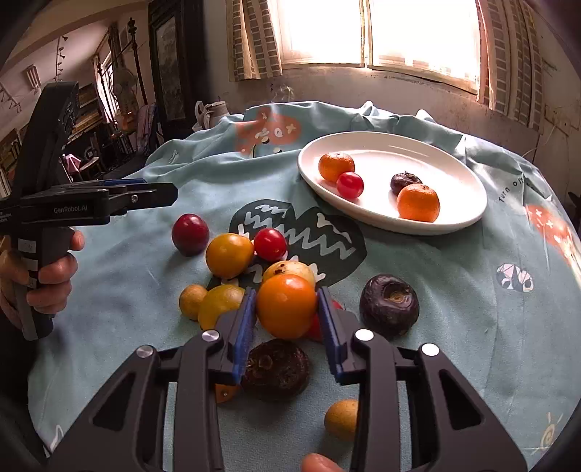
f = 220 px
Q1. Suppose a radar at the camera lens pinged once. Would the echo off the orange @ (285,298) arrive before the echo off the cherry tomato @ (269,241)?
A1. Yes.

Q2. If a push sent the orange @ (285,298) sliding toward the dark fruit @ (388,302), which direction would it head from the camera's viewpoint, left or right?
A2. Right.

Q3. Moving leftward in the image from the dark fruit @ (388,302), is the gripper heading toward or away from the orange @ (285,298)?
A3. Toward.

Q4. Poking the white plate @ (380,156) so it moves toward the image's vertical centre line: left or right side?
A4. Right.

